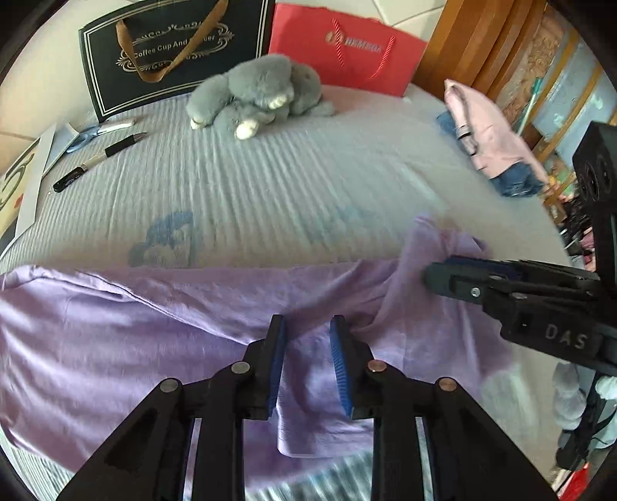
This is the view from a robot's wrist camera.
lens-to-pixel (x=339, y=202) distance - 201 millimeters
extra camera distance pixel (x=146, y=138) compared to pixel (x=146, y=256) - 55 millimeters
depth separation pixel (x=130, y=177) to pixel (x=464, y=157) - 129 millimeters
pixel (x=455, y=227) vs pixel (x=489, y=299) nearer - Pixel (x=489, y=299)
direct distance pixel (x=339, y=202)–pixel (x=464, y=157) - 289 millimeters
